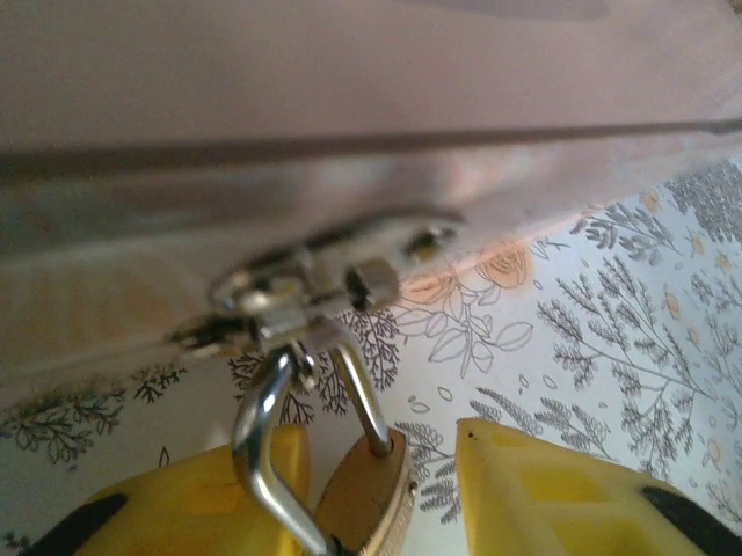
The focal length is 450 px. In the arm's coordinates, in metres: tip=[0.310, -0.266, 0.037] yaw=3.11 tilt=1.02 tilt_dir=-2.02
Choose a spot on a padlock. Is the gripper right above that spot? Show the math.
Padlock: pixel (369, 498)
Where the gripper would land: (374, 445)
Offset right in the picture ~ -0.004 m
Offset up in the picture ~ -0.011 m
Picture right, in the arm's axes = (cos(yaw), sin(yaw)) = (cos(3.11), sin(3.11)) = (-1.000, 0.032)
Picture up, in the arm's axes = (-sin(yaw), cos(yaw)) = (-0.032, -1.000)
Move = offset right * picture right + offset up * picture up = -0.004 * (-1.000, 0.032) + (-0.011) * (-0.032, -1.000) = (0.004, 0.011) m
New position = tip + move = (0.310, -0.266) + (0.004, 0.011) = (0.314, -0.255) m
Length of the move = sqrt(0.004**2 + 0.011**2) = 0.012 m
Lined up (within 0.02 m)? 0.012 < 0.02, so yes
